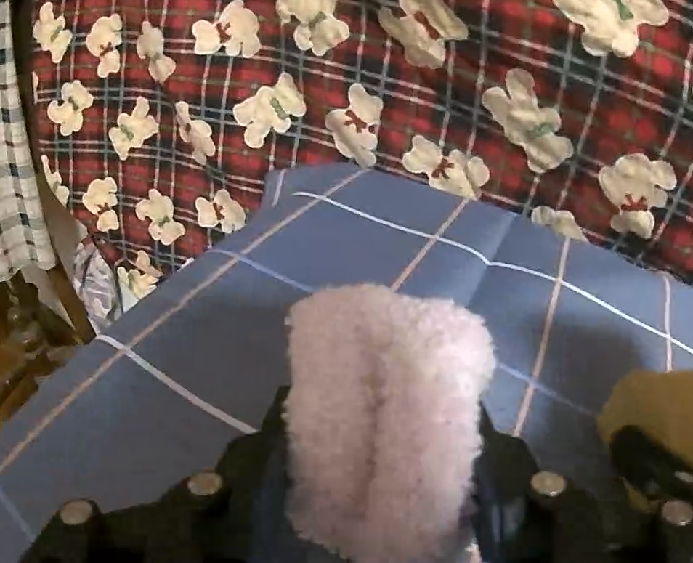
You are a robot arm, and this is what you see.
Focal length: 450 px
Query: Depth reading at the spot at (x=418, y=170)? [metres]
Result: I'd estimate 0.375 metres.
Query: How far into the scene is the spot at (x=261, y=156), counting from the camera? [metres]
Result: The depth is 0.435 metres.
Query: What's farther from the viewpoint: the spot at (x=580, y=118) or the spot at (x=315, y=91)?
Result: The spot at (x=315, y=91), it's more distant.
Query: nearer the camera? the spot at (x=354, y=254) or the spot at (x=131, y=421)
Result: The spot at (x=131, y=421) is nearer.
